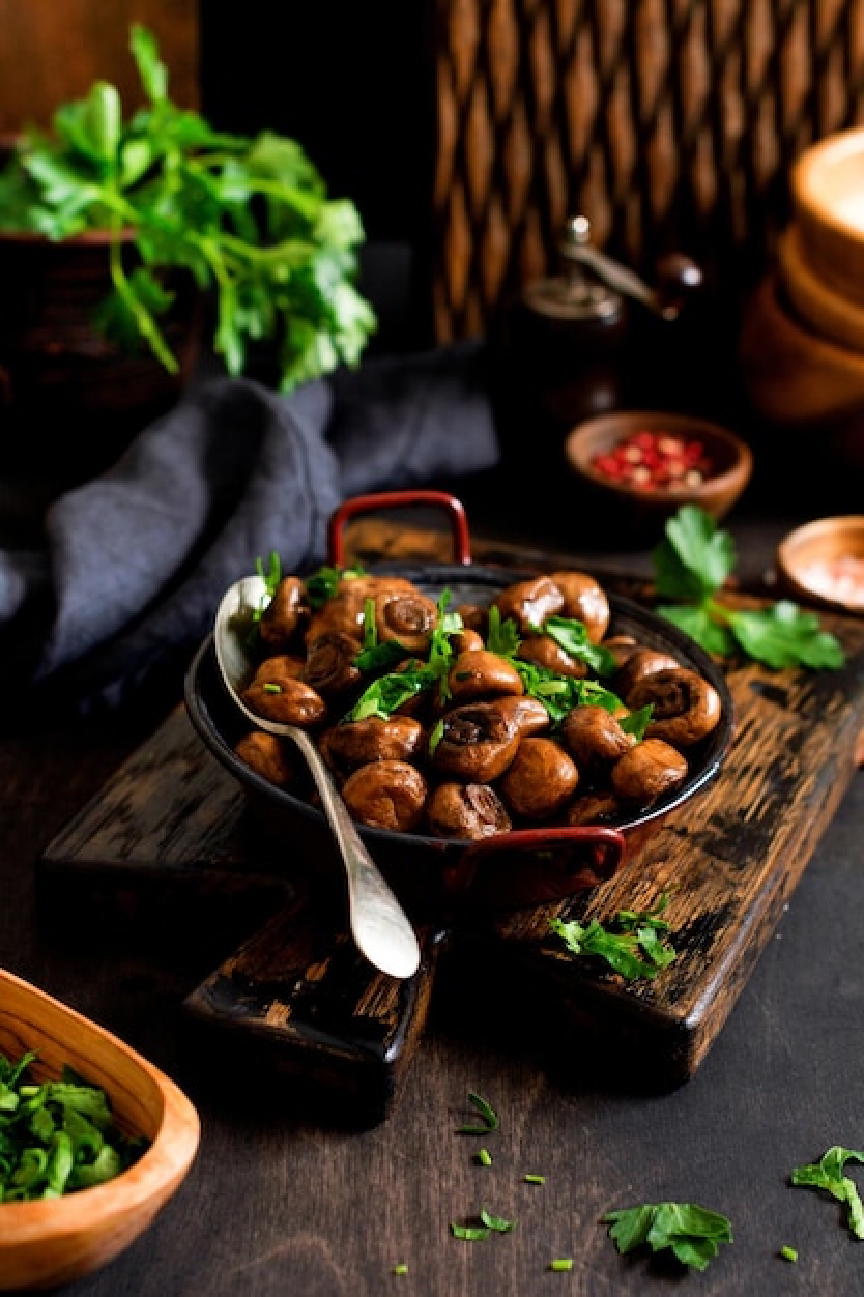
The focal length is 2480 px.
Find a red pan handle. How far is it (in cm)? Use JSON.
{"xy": [535, 865], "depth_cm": 102.1}
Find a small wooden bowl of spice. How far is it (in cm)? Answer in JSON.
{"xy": [657, 467], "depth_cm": 142.3}
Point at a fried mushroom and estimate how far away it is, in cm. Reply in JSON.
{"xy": [371, 742], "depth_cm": 103.3}
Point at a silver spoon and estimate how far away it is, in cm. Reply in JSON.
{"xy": [359, 867], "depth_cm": 99.1}
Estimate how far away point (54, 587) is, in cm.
126.4
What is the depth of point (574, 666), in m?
1.108
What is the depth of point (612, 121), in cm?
154.6
